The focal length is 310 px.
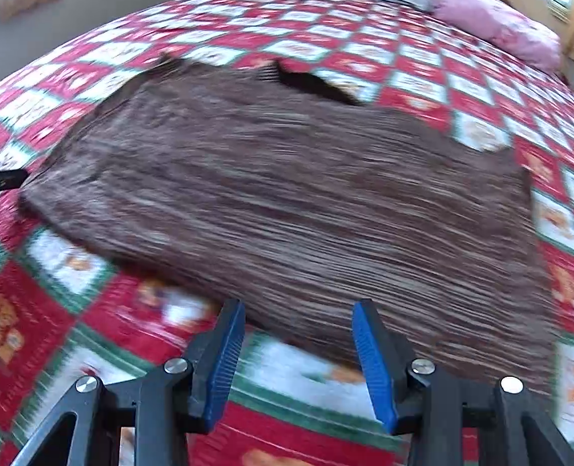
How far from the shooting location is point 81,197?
187 millimetres

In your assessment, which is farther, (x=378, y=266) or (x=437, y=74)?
(x=437, y=74)

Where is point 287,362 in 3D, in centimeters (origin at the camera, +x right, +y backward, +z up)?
(0.0, -13.1, -5.8)

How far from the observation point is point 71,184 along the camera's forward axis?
0.638 ft

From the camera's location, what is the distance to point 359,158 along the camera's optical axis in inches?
8.73

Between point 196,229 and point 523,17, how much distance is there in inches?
57.19

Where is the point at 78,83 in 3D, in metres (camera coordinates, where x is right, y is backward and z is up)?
(-0.293, -0.323, 0.205)

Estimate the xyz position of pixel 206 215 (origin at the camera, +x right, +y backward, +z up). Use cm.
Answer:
(-4.9, -18.5, 1.1)

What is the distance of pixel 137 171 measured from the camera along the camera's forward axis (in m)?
0.206

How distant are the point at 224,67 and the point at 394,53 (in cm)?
31.4

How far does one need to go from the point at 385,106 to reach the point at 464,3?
1074 mm

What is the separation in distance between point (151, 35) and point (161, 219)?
1.556ft

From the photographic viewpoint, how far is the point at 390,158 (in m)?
0.223

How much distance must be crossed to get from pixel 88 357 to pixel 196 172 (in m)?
0.140

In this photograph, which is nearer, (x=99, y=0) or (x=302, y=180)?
(x=302, y=180)

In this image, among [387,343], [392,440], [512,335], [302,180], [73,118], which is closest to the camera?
[387,343]

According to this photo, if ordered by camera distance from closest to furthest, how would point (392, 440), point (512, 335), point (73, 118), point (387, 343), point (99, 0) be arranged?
1. point (387, 343)
2. point (392, 440)
3. point (512, 335)
4. point (73, 118)
5. point (99, 0)

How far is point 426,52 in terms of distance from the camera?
19.43 inches

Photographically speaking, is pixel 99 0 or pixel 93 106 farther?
pixel 99 0

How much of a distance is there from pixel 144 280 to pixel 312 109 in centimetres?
19.4

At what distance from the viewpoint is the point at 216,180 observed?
20.4cm

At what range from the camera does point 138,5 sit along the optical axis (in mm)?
1284

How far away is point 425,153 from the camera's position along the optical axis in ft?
0.751
